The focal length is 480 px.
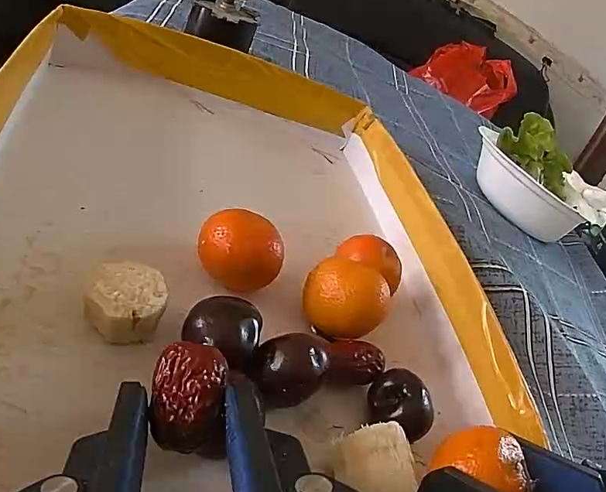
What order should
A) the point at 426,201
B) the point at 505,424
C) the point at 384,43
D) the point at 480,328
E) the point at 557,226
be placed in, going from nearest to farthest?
the point at 505,424 < the point at 480,328 < the point at 426,201 < the point at 557,226 < the point at 384,43

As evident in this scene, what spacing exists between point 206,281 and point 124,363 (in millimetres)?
55

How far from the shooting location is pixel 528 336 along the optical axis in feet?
0.96

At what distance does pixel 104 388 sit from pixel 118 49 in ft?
0.74

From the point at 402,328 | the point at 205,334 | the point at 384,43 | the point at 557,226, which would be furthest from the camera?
the point at 384,43

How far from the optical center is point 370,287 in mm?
192

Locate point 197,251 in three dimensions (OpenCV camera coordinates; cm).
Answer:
(-4.2, 0.2, 18.7)

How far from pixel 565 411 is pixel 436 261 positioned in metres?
0.14

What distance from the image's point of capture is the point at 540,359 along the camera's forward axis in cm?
28.4

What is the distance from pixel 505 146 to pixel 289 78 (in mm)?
223

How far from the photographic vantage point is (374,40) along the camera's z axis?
4.601 feet

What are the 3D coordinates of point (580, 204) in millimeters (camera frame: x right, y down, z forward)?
(305, -47, 452)

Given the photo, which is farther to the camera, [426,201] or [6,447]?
[426,201]

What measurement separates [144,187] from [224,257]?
0.218ft

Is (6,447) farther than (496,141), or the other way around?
(496,141)

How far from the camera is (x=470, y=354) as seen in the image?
21.5cm

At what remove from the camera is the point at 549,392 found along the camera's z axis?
271 mm

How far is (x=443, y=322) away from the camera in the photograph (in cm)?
23.6

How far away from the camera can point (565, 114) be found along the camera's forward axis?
170.8cm

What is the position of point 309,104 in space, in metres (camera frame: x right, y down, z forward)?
(0.008, -0.101, 0.335)

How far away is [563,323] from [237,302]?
0.30m

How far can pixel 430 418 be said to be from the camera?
0.570ft
